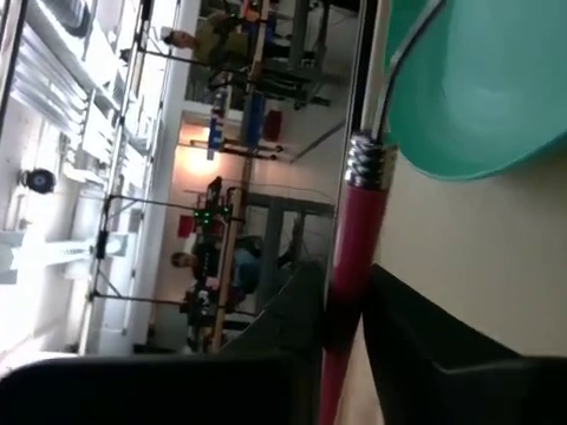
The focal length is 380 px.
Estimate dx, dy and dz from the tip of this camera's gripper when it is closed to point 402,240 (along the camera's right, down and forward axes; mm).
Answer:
(74, 2, 186)

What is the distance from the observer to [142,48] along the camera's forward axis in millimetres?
4125

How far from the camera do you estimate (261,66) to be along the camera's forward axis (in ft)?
10.626

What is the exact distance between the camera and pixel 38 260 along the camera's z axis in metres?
3.348

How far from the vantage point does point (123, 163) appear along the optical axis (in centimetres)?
417.0

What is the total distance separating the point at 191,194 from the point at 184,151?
46.4cm

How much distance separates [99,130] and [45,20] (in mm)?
1114

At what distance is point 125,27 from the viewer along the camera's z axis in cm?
412.5

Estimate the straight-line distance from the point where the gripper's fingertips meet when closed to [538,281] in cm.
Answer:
11.2

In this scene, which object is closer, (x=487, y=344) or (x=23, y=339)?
(x=487, y=344)

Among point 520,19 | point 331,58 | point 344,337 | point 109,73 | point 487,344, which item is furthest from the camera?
point 109,73

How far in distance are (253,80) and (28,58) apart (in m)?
1.784

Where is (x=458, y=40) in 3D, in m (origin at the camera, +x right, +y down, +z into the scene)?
(0.120, -0.118, 0.252)

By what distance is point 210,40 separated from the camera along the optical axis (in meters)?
3.408

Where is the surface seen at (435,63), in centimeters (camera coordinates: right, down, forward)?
(11.2, -11.0, 27.2)

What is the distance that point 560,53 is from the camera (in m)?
0.166

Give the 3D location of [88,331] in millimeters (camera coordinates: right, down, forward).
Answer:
(-1878, 1149, 3839)

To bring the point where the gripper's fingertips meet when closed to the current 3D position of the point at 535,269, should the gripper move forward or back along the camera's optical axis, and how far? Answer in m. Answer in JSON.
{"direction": "forward", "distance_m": 0.058}

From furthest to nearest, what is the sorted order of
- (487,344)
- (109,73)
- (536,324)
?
(109,73) → (536,324) → (487,344)

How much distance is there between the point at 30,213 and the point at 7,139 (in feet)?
2.175

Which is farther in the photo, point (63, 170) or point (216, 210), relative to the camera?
point (63, 170)

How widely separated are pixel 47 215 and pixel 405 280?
4054 millimetres

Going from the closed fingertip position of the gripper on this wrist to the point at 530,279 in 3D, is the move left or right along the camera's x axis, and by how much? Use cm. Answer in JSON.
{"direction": "right", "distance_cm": 9.5}

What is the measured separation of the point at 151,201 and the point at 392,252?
4.135 meters

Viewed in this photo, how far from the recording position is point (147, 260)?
4071 millimetres

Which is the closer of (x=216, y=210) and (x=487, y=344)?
(x=487, y=344)

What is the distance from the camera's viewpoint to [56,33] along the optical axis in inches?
132.98
